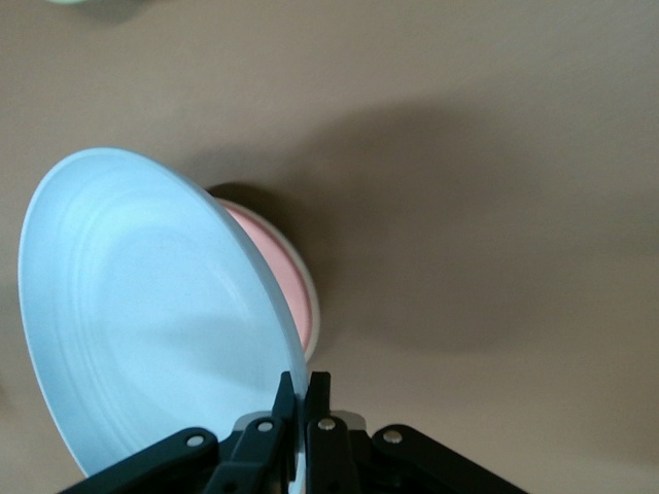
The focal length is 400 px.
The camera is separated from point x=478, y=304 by 12.6 inches.
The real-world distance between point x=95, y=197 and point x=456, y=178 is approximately 9.0 inches.
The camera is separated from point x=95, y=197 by 7.7 inches.
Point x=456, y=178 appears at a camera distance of 11.3 inches.
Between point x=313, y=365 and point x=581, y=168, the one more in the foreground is point x=581, y=168.
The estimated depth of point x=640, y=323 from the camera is 11.3 inches.
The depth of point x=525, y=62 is 9.7 inches.
